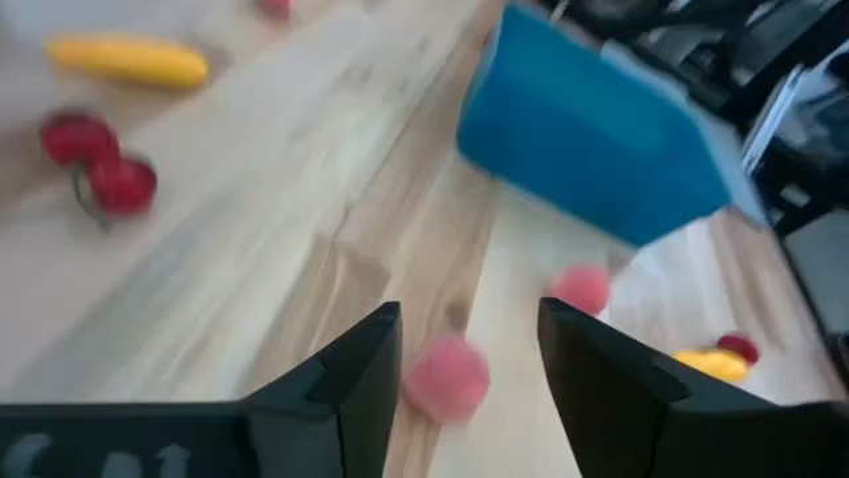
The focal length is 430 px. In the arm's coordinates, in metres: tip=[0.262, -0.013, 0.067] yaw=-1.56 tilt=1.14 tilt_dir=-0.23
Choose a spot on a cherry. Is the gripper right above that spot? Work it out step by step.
Cherry: pixel (77, 137)
Spot straight below the gripper: (357, 421)
Gap right in the picture ~ -0.129 m
Gap up in the picture ~ 0.080 m
Picture right, in the arm's axes = (cos(yaw), sin(yaw)) = (cos(-1.56), sin(-1.56)) = (0.011, -1.000)
Picture up, in the arm's axes = (-sin(yaw), cos(yaw)) = (1.000, 0.011)
Move = gap right * picture right + gap up * picture up = -0.129 * (0.011, -1.000) + 0.080 * (1.000, 0.011) = (0.079, 0.130) m
New position = tip + move = (0.262, -0.013) + (0.079, 0.130) = (0.341, 0.117) m
Distance to move = sqrt(0.079**2 + 0.130**2) = 0.152 m
Lined up (within 0.02 m)? 0.152 >= 0.02, so no
